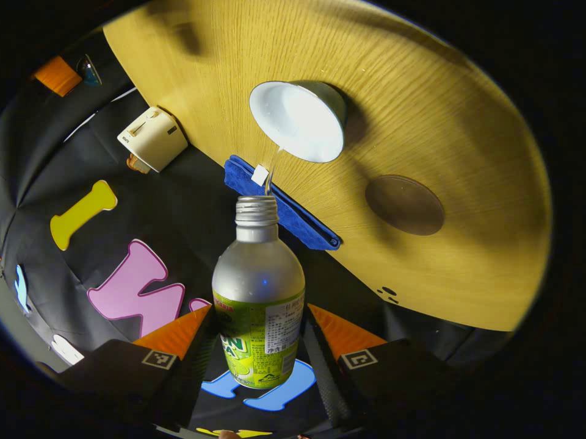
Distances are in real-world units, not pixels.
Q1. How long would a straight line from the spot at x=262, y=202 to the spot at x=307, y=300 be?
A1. 17.4 in

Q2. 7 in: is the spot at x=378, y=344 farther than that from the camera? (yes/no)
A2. no

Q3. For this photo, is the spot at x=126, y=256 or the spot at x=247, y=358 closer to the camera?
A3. the spot at x=247, y=358

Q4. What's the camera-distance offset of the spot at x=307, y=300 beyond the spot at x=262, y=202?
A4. 14.1 in

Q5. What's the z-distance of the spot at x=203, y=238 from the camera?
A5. 16.9 in

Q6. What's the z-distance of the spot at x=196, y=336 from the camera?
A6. 3.3 in

